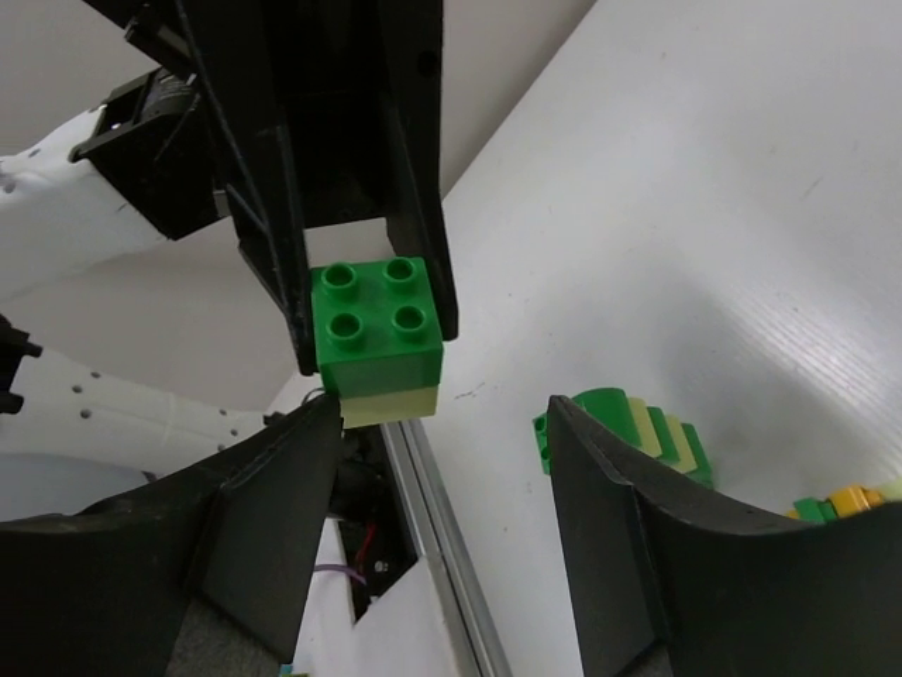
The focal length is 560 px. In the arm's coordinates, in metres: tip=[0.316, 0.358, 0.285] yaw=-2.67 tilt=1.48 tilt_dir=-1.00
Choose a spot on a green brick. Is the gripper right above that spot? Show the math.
Green brick: at (377, 332)
Going straight down, the gripper lands at: (441, 405)
Offset right in the picture ≈ 0.001 m
Offset up in the picture ≈ 0.013 m
Picture right, in the arm's axes = (cos(yaw), sin(yaw)) = (cos(-2.67), sin(-2.67)) = (-0.891, -0.454)
Picture up, in the arm's axes = (-sin(yaw), cos(yaw)) = (0.454, -0.891)
Move = offset right × picture right + offset up × picture up = 0.001 × (-0.891, -0.454) + 0.013 × (0.454, -0.891) = (0.005, -0.012) m
Target = tip + move = (0.316, 0.358) + (0.005, -0.012) = (0.321, 0.346) m
Distance to move = √(0.005² + (-0.012)²) = 0.013 m
Lined up (within 0.02 m)? 0.013 < 0.02, so yes
